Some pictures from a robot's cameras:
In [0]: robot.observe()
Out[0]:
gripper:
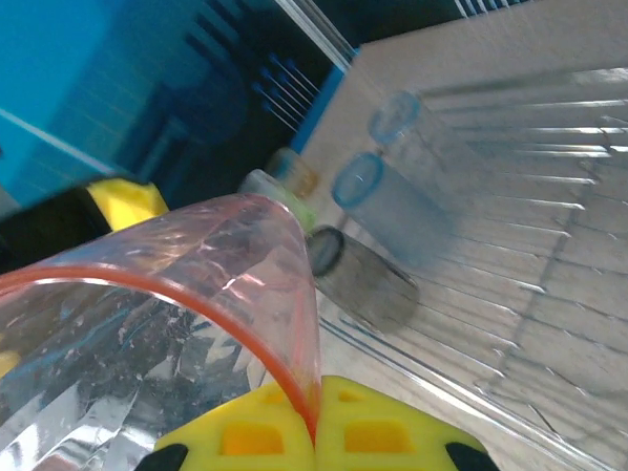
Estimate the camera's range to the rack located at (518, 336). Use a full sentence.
From the viewpoint of this photo, the rack located at (518, 336) is 16.1 inches away.
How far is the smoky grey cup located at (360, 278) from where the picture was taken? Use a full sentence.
The camera sees the smoky grey cup located at (360, 278) at a depth of 16.7 inches.
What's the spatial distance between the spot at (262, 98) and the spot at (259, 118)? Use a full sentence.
The spot at (262, 98) and the spot at (259, 118) are 1.6 inches apart.
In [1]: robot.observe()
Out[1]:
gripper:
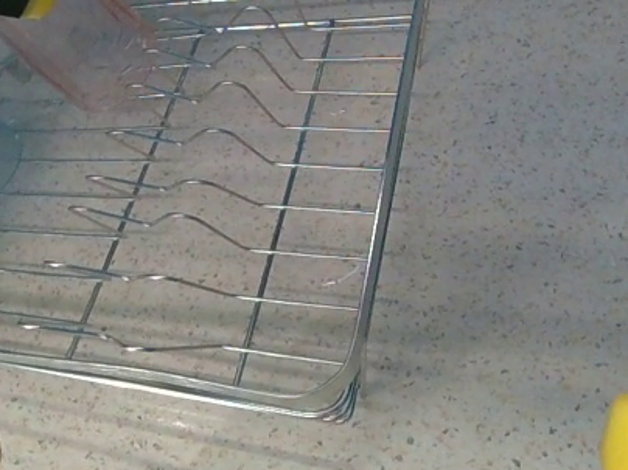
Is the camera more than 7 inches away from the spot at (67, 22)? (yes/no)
Yes
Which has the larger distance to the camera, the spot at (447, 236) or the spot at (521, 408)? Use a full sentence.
From the camera's viewpoint, the farther of the spot at (447, 236) and the spot at (521, 408) is the spot at (447, 236).
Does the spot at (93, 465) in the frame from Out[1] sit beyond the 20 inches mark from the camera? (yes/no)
No
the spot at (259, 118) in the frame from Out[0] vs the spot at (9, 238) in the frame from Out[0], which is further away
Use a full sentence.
Looking at the spot at (259, 118) in the frame from Out[0] and the spot at (9, 238) in the frame from Out[0], the one further back is the spot at (259, 118) in the frame from Out[0].
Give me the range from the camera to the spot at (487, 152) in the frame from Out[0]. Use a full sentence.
From the lens, the spot at (487, 152) in the frame from Out[0] is about 21.3 inches away.
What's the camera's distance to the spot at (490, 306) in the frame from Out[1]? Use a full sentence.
The spot at (490, 306) in the frame from Out[1] has a depth from the camera of 13.2 inches.
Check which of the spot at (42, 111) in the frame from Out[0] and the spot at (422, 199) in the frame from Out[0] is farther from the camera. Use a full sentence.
Comparing how far the spot at (42, 111) in the frame from Out[0] and the spot at (422, 199) in the frame from Out[0] are from the camera, the farther is the spot at (42, 111) in the frame from Out[0].
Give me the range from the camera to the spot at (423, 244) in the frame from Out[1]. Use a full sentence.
The distance between the lens and the spot at (423, 244) in the frame from Out[1] is 14.3 inches.
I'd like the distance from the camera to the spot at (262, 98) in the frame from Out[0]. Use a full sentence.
Relative to the camera, the spot at (262, 98) in the frame from Out[0] sits at a depth of 34.8 inches.
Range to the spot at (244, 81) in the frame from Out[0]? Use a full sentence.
The depth of the spot at (244, 81) in the frame from Out[0] is 33.6 inches.
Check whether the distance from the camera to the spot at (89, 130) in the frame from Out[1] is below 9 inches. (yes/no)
No
